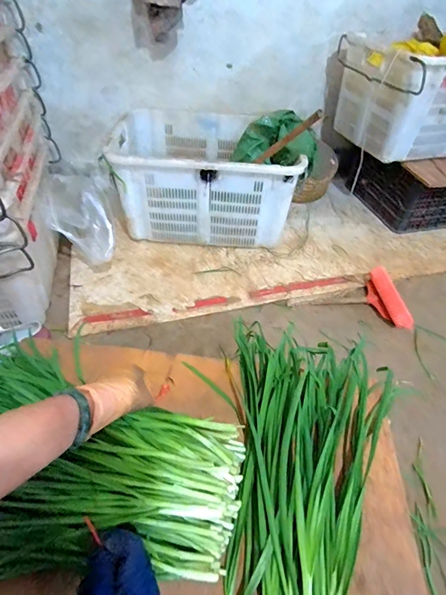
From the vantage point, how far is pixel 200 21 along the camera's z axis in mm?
1304

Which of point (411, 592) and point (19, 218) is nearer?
point (411, 592)

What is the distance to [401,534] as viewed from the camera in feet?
1.46

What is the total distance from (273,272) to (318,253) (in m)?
0.22

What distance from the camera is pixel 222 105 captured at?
160.0 cm

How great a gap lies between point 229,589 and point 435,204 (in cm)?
147.4

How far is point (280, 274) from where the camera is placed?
1.27 meters

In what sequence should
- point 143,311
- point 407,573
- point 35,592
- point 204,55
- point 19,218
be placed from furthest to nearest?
point 204,55 → point 143,311 → point 19,218 → point 407,573 → point 35,592

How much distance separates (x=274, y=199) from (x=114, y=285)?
61.7 centimetres

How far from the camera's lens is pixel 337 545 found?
40.2 centimetres

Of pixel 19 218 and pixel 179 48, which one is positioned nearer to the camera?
pixel 19 218

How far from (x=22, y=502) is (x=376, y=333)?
98.8 centimetres

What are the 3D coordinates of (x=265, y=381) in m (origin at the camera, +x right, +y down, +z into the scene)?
(0.069, 0.133, 0.567)

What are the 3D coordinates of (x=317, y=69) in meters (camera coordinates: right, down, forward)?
(0.407, -0.984, 1.535)

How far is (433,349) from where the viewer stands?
1.08m

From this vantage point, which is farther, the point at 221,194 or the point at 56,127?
the point at 56,127

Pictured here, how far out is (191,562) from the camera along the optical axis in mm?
377

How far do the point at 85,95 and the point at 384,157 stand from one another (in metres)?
1.13

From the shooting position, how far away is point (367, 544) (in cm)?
43.6

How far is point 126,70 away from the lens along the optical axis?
1.31 m

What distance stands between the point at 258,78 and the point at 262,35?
15.2 cm

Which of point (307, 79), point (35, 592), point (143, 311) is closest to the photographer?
point (35, 592)

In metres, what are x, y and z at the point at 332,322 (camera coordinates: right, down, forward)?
(0.345, 0.077, 1.115)
